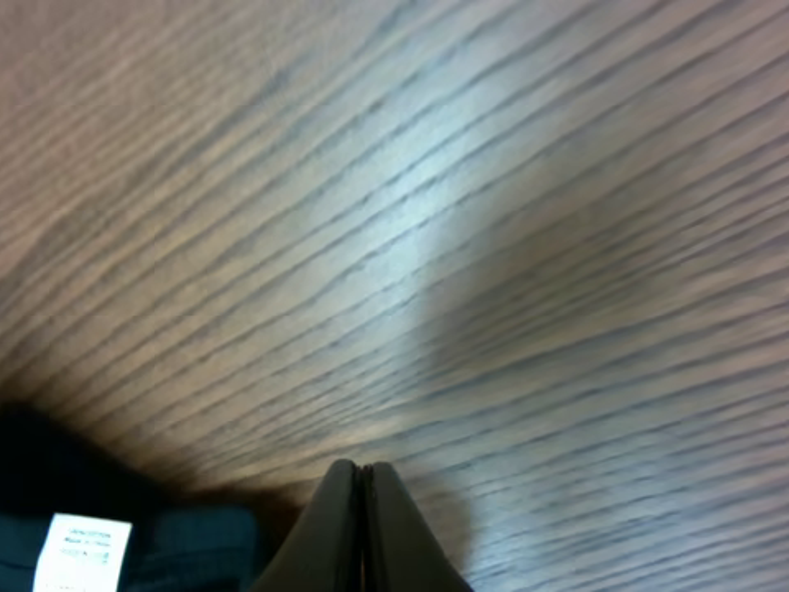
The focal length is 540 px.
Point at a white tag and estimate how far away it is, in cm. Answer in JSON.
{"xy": [81, 556], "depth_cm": 18.2}
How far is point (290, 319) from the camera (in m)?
0.20
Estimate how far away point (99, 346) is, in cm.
21.7
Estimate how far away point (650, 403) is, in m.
0.17
